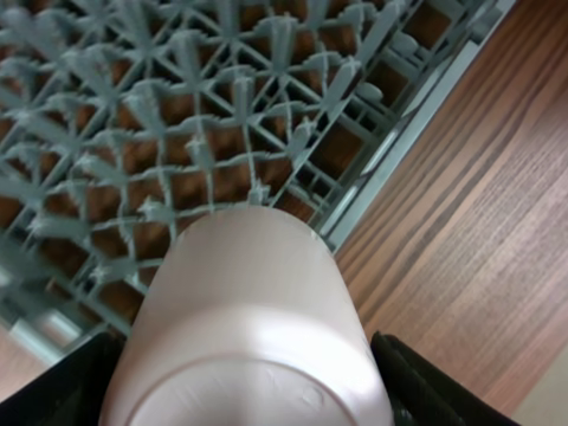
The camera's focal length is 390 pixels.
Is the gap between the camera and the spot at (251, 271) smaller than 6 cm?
no
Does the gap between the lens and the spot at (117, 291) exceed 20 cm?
yes
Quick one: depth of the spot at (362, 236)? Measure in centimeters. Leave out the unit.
35.4
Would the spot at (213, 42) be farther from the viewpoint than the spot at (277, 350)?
yes
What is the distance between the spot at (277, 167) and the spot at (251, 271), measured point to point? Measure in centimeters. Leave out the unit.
25.9
